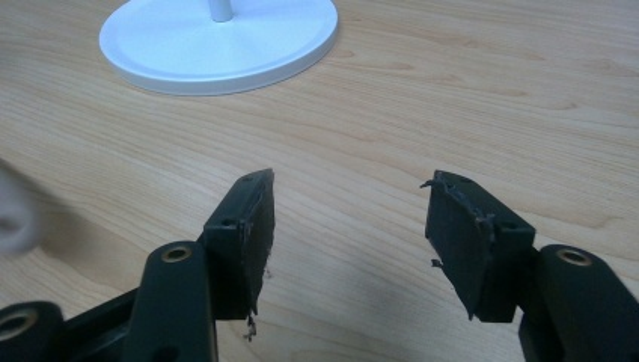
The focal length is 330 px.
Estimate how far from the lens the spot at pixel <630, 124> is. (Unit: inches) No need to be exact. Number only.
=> 9
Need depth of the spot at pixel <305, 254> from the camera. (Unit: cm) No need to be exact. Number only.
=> 16
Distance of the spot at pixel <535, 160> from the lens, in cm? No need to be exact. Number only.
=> 20
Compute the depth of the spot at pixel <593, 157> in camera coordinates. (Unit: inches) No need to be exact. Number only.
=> 8
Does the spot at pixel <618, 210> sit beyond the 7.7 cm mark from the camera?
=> yes
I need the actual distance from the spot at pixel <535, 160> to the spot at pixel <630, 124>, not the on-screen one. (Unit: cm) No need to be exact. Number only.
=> 8
